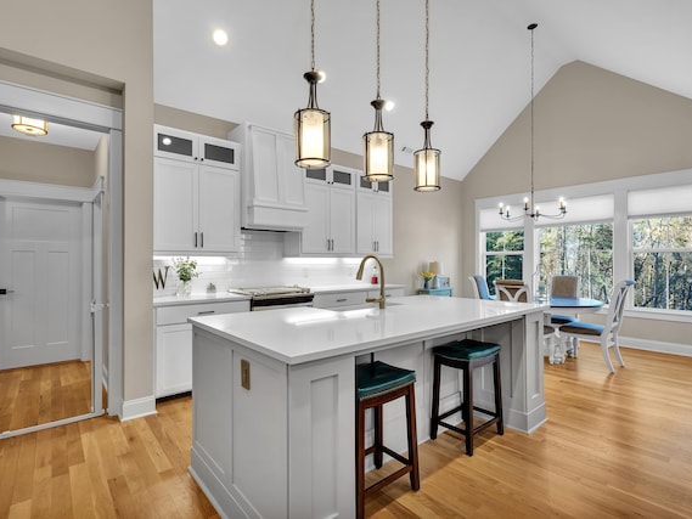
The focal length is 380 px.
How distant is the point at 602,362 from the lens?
179 inches

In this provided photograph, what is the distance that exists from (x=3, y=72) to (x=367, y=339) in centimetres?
316

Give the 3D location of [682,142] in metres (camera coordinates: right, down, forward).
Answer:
(4.40, -1.52, 4.86)

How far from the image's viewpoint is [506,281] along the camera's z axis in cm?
452

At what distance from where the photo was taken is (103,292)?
326cm

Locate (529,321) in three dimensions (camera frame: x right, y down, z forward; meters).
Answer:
(1.37, 0.46, 2.79)

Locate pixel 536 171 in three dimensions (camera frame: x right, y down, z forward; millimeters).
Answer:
(3219, -1475, 6298)

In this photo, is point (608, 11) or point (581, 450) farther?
point (608, 11)

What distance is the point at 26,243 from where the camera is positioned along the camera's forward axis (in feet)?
12.6

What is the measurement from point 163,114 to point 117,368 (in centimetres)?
259

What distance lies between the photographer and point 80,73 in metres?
2.88

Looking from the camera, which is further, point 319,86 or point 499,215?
point 499,215

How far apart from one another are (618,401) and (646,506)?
5.48 feet

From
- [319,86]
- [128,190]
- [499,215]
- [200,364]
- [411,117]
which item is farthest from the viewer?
[499,215]

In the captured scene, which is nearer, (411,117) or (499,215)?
(411,117)

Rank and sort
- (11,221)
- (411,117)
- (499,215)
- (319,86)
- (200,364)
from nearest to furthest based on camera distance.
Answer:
1. (200,364)
2. (11,221)
3. (319,86)
4. (411,117)
5. (499,215)

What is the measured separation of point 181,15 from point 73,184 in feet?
6.99

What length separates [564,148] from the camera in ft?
19.6

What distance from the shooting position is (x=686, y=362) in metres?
4.54

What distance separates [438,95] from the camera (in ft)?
17.8

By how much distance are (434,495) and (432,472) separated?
0.71 feet

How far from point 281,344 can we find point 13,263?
12.6 feet

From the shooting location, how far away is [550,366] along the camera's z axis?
4444 mm
